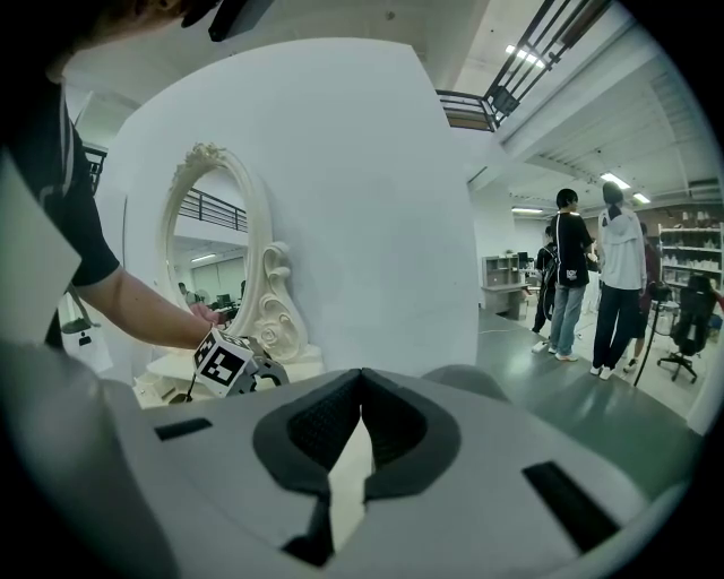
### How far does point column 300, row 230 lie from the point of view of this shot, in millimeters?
426

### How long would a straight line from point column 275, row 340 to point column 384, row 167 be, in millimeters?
537

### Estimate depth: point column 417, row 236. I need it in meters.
0.418

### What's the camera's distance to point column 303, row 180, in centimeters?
40.4

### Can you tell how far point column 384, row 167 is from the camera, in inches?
15.5

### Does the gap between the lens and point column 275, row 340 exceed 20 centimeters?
yes

